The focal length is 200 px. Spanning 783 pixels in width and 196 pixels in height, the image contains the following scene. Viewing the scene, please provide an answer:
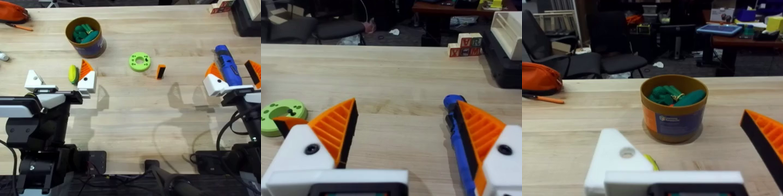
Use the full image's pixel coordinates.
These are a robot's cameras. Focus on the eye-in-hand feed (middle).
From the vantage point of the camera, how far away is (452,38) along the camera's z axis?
8.771ft

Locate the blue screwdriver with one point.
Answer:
(458, 142)

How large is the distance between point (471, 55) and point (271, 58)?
60.0cm

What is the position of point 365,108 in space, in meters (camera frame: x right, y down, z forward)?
(-0.054, 0.022, 0.427)

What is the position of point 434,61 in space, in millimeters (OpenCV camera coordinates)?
(124, -104, 561)

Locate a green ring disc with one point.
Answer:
[279, 114]

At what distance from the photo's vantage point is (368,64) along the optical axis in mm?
569

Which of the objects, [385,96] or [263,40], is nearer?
[385,96]

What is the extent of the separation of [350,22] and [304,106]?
6.408ft

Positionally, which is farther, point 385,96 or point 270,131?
point 385,96

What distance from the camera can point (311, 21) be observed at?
77.27 inches

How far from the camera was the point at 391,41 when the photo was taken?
9.332 feet

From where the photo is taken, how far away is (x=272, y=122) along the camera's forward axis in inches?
15.09

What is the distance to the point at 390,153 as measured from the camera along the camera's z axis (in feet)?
1.103

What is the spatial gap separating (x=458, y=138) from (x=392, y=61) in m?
0.331

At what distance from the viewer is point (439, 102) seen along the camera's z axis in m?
0.428

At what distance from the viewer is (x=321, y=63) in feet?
1.926

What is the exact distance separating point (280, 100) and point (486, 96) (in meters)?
0.443

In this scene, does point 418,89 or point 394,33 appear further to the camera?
point 394,33
